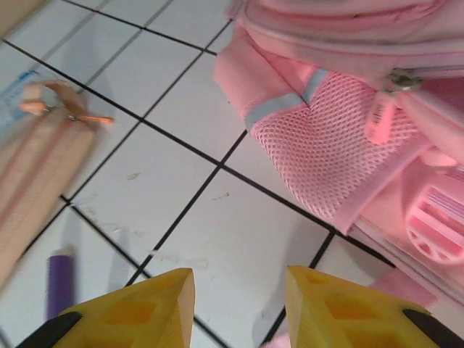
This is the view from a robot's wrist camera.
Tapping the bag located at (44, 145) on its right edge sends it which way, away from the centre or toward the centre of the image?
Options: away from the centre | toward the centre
away from the centre
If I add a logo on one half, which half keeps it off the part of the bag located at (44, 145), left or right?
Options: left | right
right
